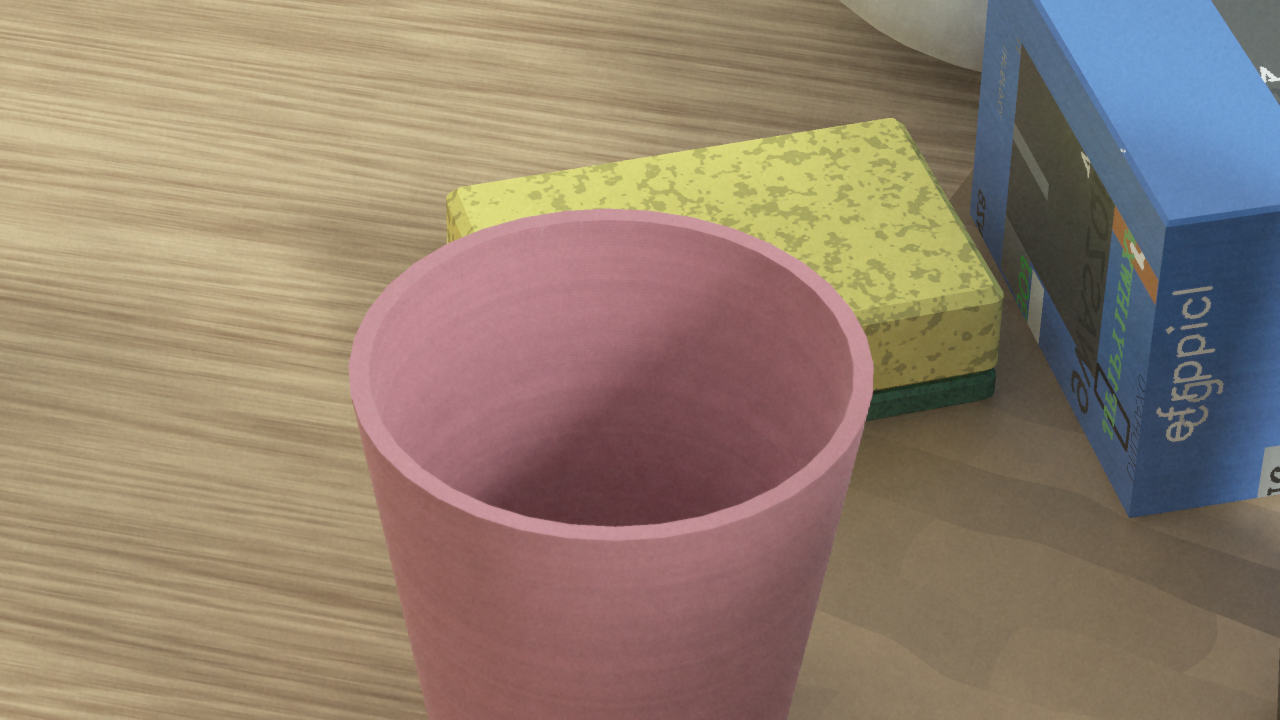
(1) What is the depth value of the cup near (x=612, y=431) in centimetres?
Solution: About 61.3cm from the camera.
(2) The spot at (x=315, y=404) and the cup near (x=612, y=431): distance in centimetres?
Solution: About 9.0cm apart.
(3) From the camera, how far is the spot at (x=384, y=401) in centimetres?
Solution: The camera is 57.4cm from the spot at (x=384, y=401).
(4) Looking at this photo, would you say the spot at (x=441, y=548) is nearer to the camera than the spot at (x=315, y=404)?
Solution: yes
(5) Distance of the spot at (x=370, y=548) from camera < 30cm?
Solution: no
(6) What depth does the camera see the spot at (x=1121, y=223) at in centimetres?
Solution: Maybe 64.2cm.
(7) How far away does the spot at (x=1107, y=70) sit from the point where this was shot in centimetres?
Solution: Around 65.4cm.
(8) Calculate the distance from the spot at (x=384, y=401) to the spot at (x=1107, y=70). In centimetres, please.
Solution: I get 15.6cm.
